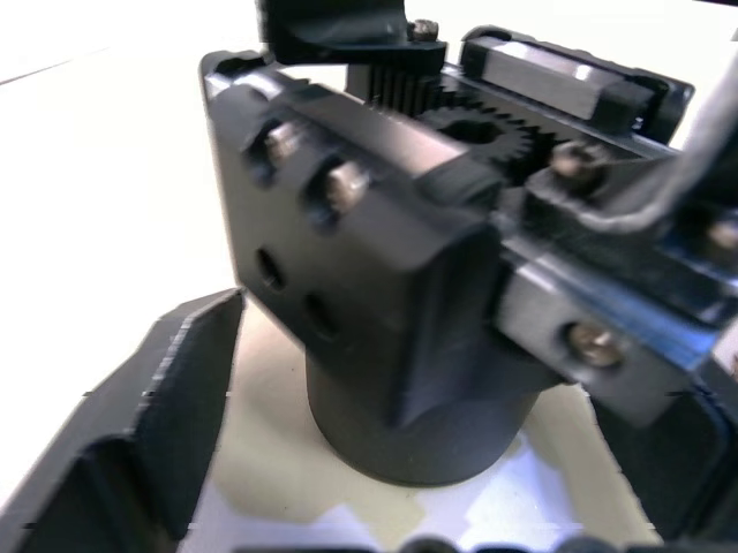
the spot at (69, 55) camera range: 23.3 centimetres.
the spot at (703, 519) camera range: 6.2 centimetres.
the spot at (195, 482) camera range: 7.1 centimetres.
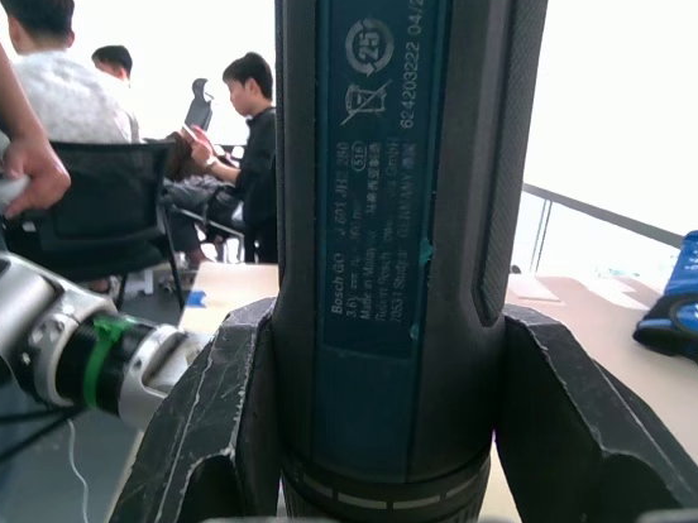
the spot at (62, 346) camera range: 26.4 centimetres.
the spot at (340, 303) camera range: 6.9 centimetres.
the spot at (415, 133) camera range: 6.1 centimetres.
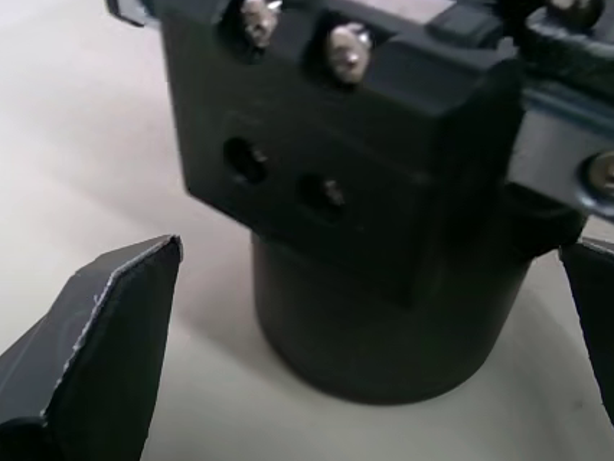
the spot at (81, 202) camera range: 12.6 centimetres.
the spot at (286, 179) camera range: 6.2 centimetres.
the spot at (544, 441) camera range: 9.0 centimetres.
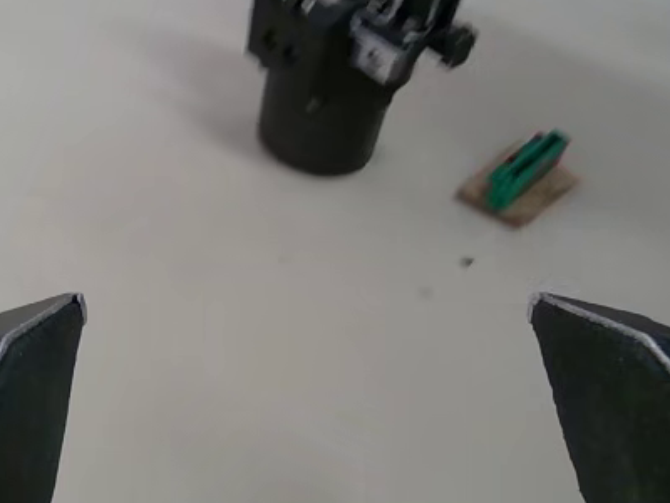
the spot at (587, 218) camera range: 27.8 centimetres.
the spot at (481, 168) camera range: 29.1 centimetres.
the spot at (304, 161) camera range: 25.8 centimetres.
